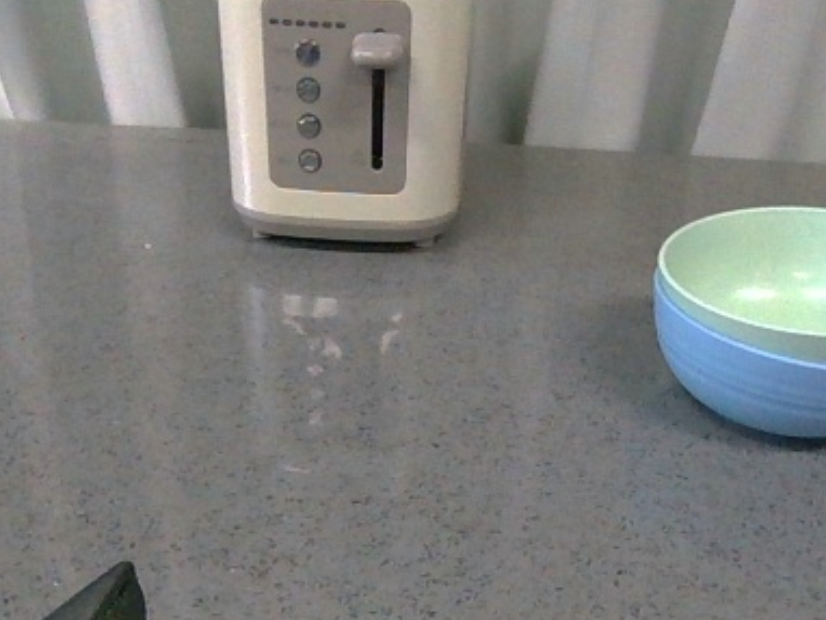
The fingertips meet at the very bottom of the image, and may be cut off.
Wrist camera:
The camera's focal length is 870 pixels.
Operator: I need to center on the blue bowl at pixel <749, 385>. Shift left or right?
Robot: right
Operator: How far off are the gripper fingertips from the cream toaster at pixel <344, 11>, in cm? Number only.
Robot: 44.5
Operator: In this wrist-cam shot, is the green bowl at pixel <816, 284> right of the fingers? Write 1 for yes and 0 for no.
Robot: 1
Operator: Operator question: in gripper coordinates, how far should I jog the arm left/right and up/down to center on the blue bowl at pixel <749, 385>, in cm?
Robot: 13.2 to the right / 10.1 down
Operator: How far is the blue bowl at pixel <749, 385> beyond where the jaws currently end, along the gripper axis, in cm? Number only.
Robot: 24.1
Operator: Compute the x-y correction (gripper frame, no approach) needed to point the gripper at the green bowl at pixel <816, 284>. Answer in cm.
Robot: 19.8 to the right / 9.3 down
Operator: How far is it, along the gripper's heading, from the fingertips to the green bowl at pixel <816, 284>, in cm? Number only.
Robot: 33.9
